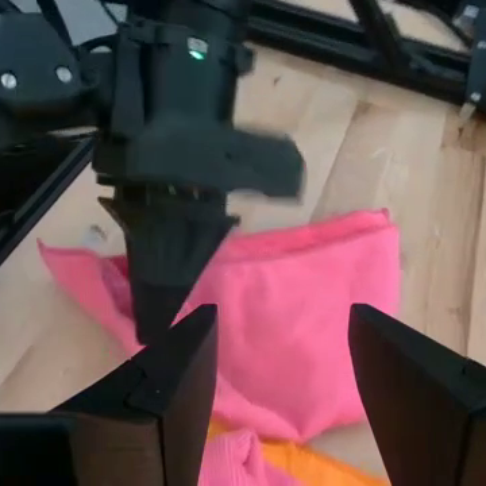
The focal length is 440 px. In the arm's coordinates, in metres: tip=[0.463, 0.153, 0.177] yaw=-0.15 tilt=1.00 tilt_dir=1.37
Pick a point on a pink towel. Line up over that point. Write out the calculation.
Pink towel: at (285, 317)
Going straight down, the gripper lands at: (246, 448)
Error right in the image ≈ 0.029 m
Error up in the image ≈ 0.093 m
Image right, in the arm's axes = (cos(yaw), sin(yaw)) = (cos(-0.15), sin(-0.15)) = (0.989, -0.149)
Image up, in the arm's axes = (-sin(yaw), cos(yaw)) = (0.149, 0.989)
Move = error right · image right + error up · image up = 0.029 · (0.989, -0.149) + 0.093 · (0.149, 0.989) = (0.043, 0.088) m
New position = tip + move = (0.463, 0.153) + (0.043, 0.088) = (0.506, 0.241) m
Distance to move = √(0.043² + 0.088²) = 0.098 m
Lined up before the move (within 0.02 m)? 0.098 ≥ 0.02, so no
